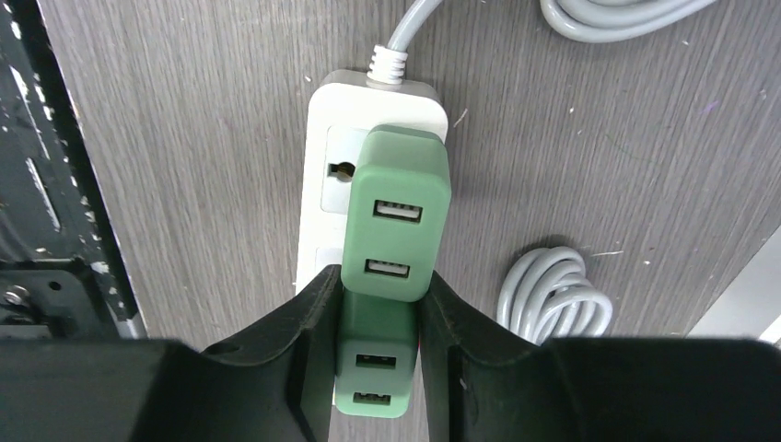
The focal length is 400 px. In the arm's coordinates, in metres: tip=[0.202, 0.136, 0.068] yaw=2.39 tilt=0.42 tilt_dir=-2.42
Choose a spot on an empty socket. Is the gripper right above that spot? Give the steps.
Empty socket: at (339, 169)
Spot straight below the gripper: (377, 274)
Gap right in the image ≈ -0.013 m
Gap up in the image ≈ 0.036 m
Image right, in the arm's axes = (cos(yaw), sin(yaw)) = (cos(2.39), sin(2.39)) = (-0.731, 0.683)
Image up, in the arm's axes = (-sin(yaw), cos(yaw)) = (-0.683, -0.731)
Move = gap right * image right + gap up * image up = -0.013 * (-0.731, 0.683) + 0.036 * (-0.683, -0.731) = (-0.015, -0.035) m
New position = tip + move = (0.202, 0.136) + (-0.015, -0.035) = (0.187, 0.101) m
Distance to move = sqrt((-0.015)^2 + (-0.035)^2) = 0.038 m
Lined up (within 0.02 m)? 0.038 >= 0.02, so no
